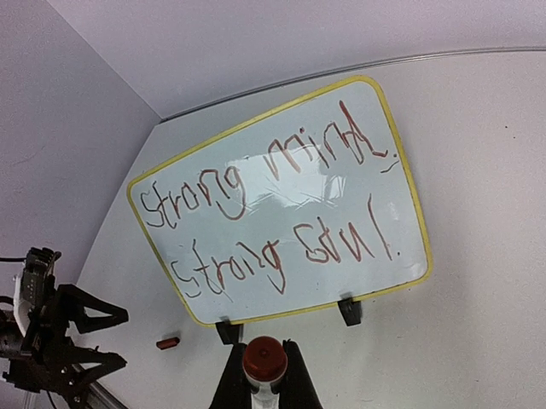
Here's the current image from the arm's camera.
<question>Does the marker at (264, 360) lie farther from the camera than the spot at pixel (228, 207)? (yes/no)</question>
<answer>no</answer>
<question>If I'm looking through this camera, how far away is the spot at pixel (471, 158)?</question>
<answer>approximately 31.9 cm</answer>
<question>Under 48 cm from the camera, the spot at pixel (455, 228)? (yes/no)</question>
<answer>yes</answer>
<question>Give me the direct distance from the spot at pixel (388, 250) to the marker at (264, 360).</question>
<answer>approximately 22.5 cm</answer>
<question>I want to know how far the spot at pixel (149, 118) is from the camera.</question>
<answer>approximately 92.2 cm</answer>
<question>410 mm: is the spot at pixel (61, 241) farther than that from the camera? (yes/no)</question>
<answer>yes</answer>
